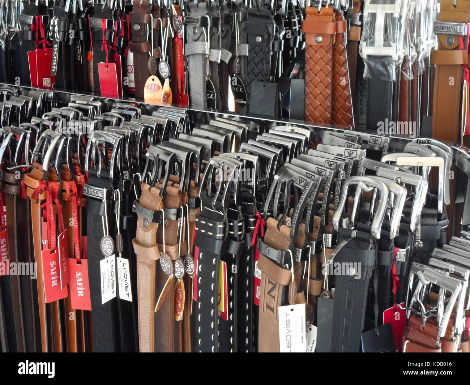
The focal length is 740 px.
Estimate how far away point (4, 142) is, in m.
1.230
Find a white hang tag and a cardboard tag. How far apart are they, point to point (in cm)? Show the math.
White hang tag: at (108, 278), depth ≈ 119.8 cm
Cardboard tag: at (222, 291), depth ≈ 111.1 cm
Gap in the image plane ≈ 18.6 cm
Depth gap = 119.8 - 111.1 = 8.7 cm
Straight-line distance = sqrt(gap in the image plane^2 + depth gap^2) = sqrt(18.6^2 + 8.7^2) = 20.5 cm
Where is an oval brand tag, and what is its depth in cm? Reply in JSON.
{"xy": [179, 300], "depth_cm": 117.2}
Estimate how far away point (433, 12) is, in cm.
120.2
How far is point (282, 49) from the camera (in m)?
1.393
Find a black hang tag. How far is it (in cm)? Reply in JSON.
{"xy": [324, 325], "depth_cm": 106.3}
